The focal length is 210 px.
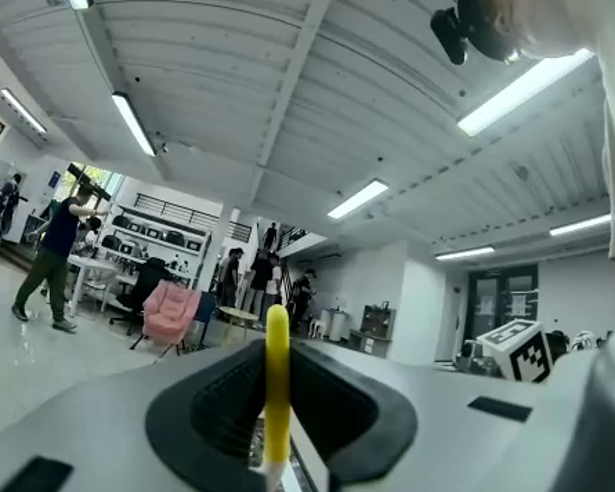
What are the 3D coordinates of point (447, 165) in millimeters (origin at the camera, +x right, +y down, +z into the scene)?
(1663, -925, 2179)

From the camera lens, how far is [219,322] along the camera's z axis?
11.889 feet

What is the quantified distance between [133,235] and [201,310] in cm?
189.7

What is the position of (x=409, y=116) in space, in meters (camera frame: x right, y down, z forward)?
(0.992, -1.193, 1.706)

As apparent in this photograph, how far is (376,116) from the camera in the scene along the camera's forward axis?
5.902 feet

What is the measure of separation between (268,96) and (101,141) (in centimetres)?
344.9

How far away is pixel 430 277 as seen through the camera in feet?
14.646

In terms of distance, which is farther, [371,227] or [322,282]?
[322,282]

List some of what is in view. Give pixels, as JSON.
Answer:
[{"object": "brush handle", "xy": [277, 391]}]

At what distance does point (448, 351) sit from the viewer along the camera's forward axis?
4513mm

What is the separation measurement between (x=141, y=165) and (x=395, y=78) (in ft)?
14.583

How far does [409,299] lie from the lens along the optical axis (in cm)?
416.1

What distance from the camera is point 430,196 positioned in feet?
8.837

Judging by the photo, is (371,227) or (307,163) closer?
(307,163)

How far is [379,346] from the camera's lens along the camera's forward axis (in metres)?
3.946

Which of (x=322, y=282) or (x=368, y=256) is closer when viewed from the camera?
(x=368, y=256)

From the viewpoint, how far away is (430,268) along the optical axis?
449.5 centimetres

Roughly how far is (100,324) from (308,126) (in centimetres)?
373.1
